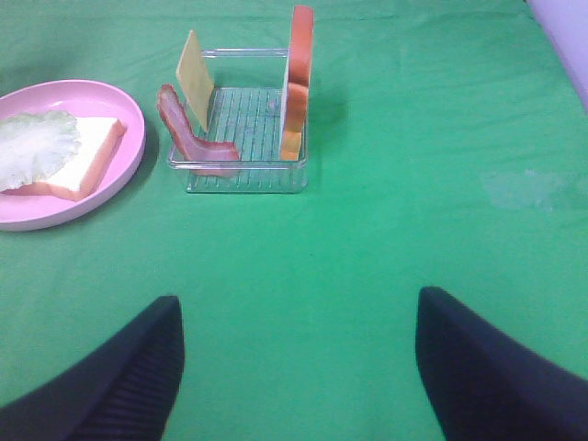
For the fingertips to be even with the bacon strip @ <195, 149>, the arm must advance 0.359 m.
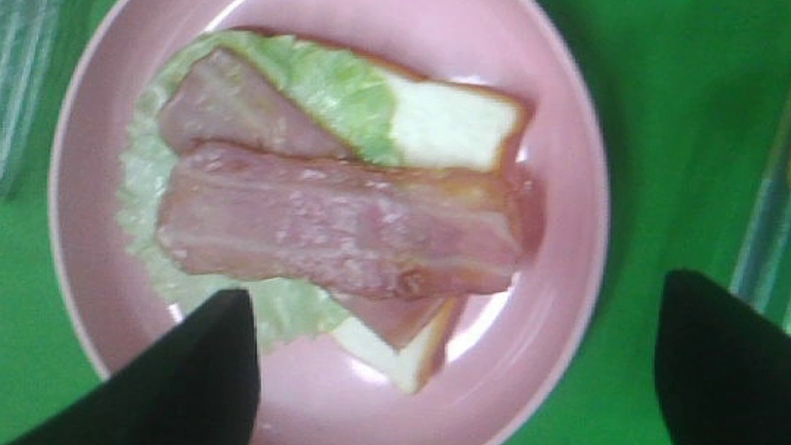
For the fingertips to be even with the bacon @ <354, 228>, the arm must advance 0.132 m.
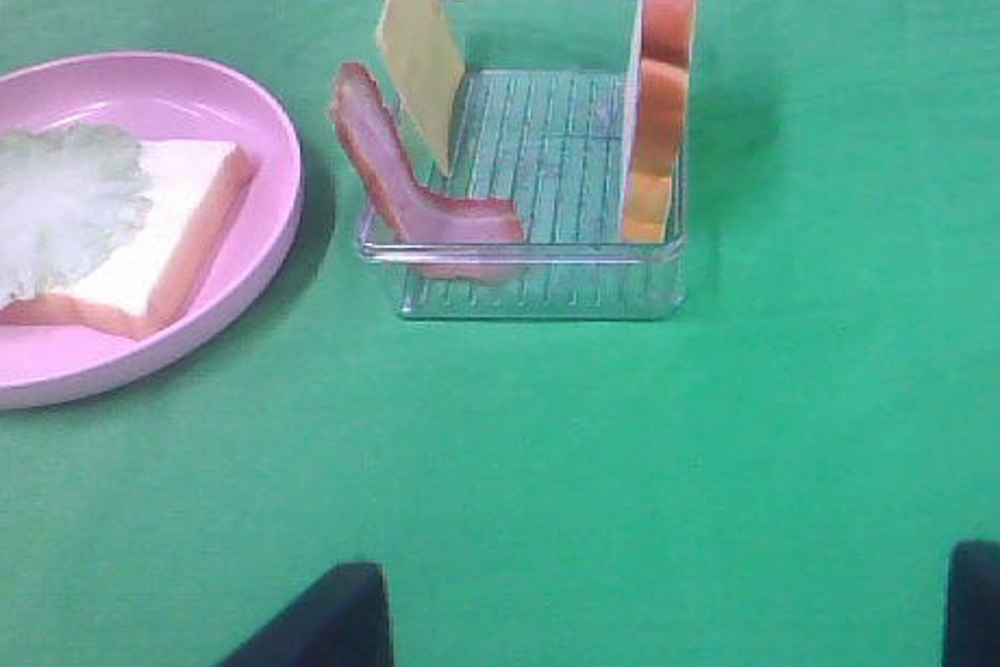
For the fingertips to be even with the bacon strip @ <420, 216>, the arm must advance 0.359 m.
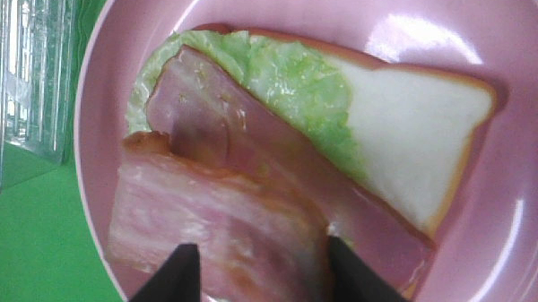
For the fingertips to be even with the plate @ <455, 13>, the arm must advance 0.060 m.
